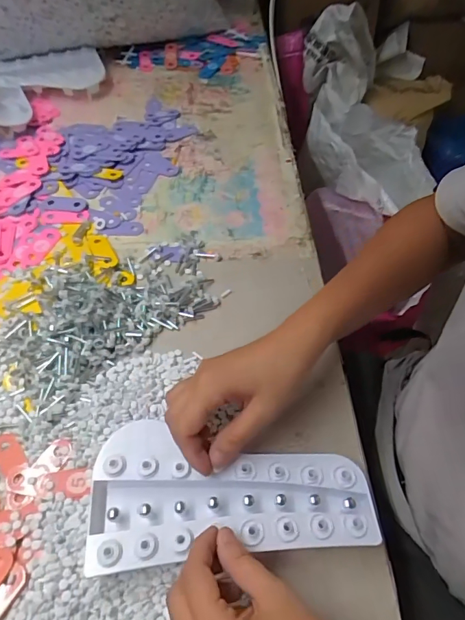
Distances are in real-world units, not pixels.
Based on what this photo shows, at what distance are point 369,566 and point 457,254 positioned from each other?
32.9 cm

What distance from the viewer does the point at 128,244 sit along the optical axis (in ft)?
1.757

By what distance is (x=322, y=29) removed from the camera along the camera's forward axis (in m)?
1.047

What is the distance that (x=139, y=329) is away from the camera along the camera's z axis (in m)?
0.457

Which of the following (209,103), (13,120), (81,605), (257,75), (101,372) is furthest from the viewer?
(257,75)

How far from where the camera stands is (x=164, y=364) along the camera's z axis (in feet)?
1.444

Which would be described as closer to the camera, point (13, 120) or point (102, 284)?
point (102, 284)

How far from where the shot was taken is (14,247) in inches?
20.51

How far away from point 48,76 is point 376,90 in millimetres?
960

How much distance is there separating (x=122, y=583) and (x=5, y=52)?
30.59 inches

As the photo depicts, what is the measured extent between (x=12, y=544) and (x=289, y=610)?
23.2 centimetres

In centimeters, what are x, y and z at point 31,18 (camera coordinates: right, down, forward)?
(-30.7, -44.6, 64.5)

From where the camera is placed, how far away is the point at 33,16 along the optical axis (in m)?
0.643

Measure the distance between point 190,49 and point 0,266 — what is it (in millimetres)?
583

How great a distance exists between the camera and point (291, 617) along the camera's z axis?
0.254 m

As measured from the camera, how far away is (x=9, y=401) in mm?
417

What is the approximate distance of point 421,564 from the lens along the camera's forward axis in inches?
16.18

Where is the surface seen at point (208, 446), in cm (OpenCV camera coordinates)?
(-2.0, 11.5, 35.6)

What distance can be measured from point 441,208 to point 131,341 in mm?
335

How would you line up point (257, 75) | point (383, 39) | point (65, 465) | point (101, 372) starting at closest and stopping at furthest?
point (65, 465) < point (101, 372) < point (257, 75) < point (383, 39)

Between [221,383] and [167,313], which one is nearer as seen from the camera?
[221,383]

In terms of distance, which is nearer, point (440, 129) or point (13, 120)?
point (13, 120)

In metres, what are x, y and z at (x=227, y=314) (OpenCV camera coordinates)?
(-0.006, 0.005, 0.479)
